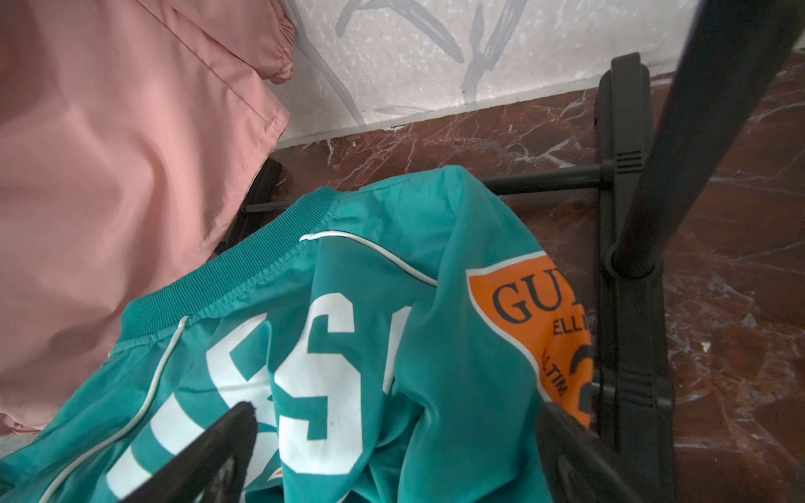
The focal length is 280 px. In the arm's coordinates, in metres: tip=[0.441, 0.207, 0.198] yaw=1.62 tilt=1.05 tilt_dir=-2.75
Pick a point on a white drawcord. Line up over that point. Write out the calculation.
White drawcord: at (63, 475)
Spot straight below the gripper: (505, 416)
Gap right in the image ≈ -0.219 m
Gap up in the image ≈ -0.032 m
Image right, in the arm's axes = (cos(yaw), sin(yaw)) = (cos(1.62), sin(1.62)) = (-0.049, 0.999)
Image up, in the arm's axes = (-sin(yaw), cos(yaw)) = (-0.999, -0.049)
Move = gap right × image right + gap up × image up = -0.219 × (-0.049, 0.999) + (-0.032) × (-0.999, -0.049) = (0.043, -0.217) m
New position = tip + move = (0.441, 0.207) + (0.043, -0.217) = (0.484, -0.010) m
Length of the move = √(0.043² + (-0.217)²) = 0.221 m
Lined up to begin with (within 0.02 m)? 0.221 ≥ 0.02, so no
